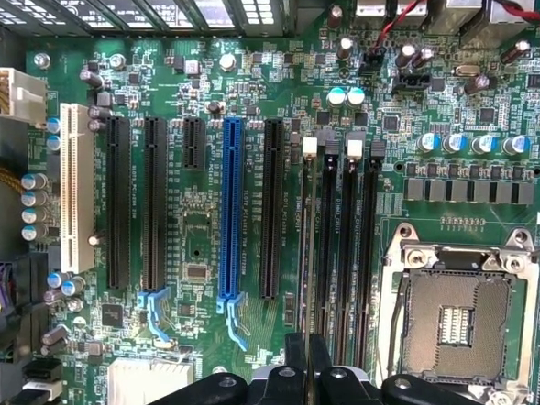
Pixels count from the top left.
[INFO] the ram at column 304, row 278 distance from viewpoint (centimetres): 18.7
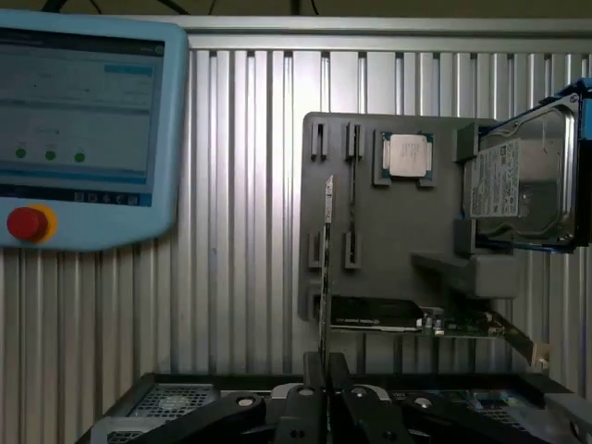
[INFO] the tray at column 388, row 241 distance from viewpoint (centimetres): 38.0
